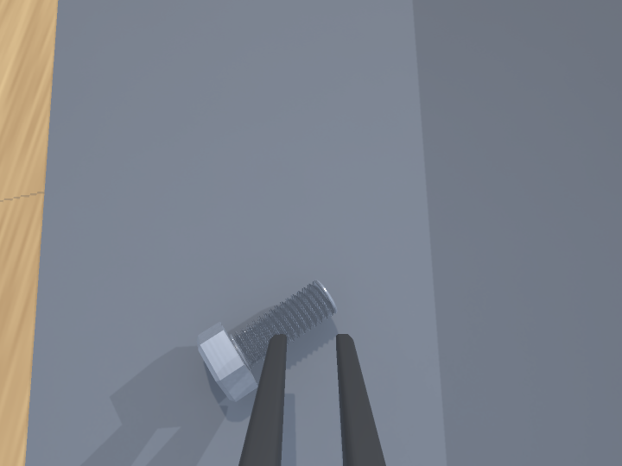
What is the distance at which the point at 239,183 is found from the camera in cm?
13.6

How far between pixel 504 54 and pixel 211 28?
0.10 metres

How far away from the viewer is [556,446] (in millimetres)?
108

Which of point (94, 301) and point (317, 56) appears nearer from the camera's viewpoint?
point (94, 301)

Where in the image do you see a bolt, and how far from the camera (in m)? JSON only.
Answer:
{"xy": [247, 347], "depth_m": 0.105}

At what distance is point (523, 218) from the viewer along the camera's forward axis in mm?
132

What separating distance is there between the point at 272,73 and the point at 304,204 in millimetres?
50

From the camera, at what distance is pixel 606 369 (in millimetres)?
115

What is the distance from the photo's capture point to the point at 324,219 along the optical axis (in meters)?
0.13

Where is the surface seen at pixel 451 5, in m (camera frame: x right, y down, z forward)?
(0.050, -0.082, 0.166)

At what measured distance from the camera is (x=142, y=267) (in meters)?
0.12

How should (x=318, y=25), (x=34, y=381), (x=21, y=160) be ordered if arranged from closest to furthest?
(x=34, y=381) → (x=21, y=160) → (x=318, y=25)

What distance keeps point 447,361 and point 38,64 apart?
6.22 inches

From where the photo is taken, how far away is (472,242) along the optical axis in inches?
5.06

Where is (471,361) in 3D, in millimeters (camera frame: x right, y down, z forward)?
(40, 32, 116)

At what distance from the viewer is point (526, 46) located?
0.16 m

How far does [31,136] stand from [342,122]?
3.79 inches

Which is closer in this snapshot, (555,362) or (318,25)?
(555,362)
